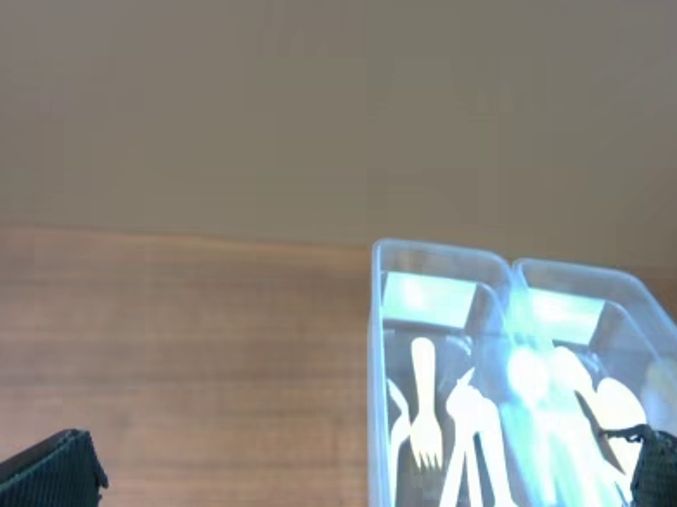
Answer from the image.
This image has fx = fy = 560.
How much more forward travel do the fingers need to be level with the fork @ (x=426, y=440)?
Around 0.275 metres to go.
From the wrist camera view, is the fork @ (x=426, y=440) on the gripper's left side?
Nope.
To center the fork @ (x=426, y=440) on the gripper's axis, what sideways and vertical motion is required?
Go 0.048 metres right and 0.261 metres down.
